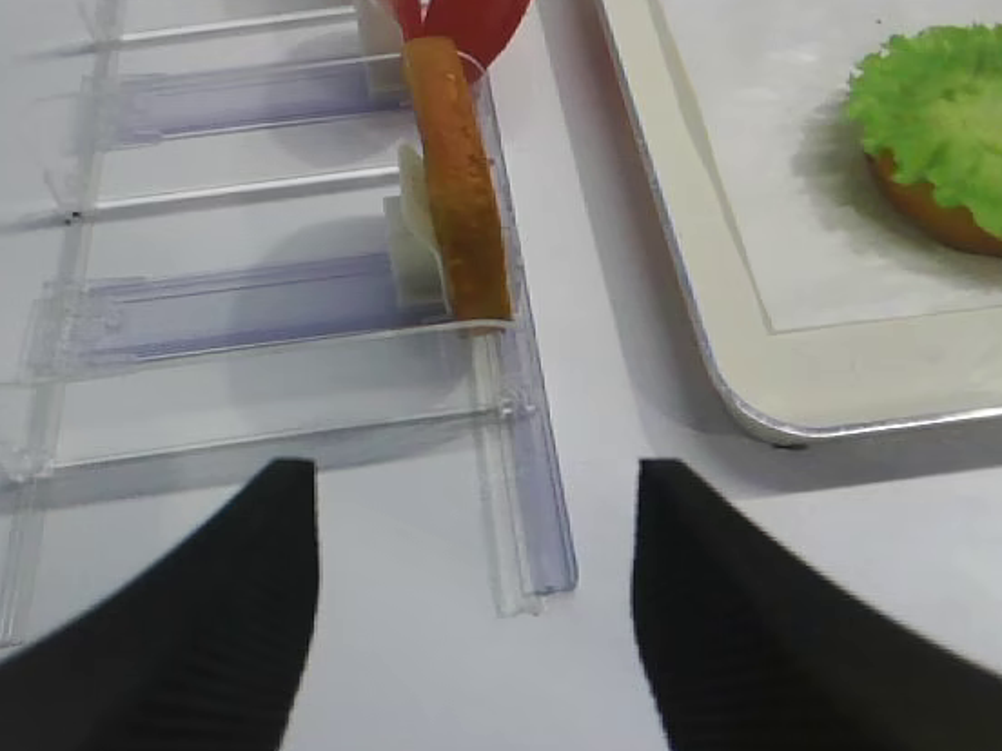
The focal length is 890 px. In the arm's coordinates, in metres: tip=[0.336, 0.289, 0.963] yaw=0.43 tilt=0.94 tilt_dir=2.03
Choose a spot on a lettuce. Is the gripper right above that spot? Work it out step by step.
Lettuce: pixel (950, 98)
Going straight down, the gripper lands at: (497, 715)
Gap right in the image ≈ 0.183 m
Gap up in the image ≈ 0.219 m
Image right, in the arm's axes = (cos(yaw), sin(yaw)) = (cos(0.43), sin(0.43)) = (0.909, 0.417)
Image up, in the arm's axes = (-sin(yaw), cos(yaw)) = (-0.417, 0.909)
Move = gap right × image right + gap up × image up = 0.183 × (0.909, 0.417) + 0.219 × (-0.417, 0.909) = (0.075, 0.275) m
Target = tip + move = (0.336, 0.289) + (0.075, 0.275) = (0.411, 0.564) m
Length of the move = √(0.075² + 0.275²) = 0.285 m
Lined up (within 0.02 m)? 0.285 ≥ 0.02, so no
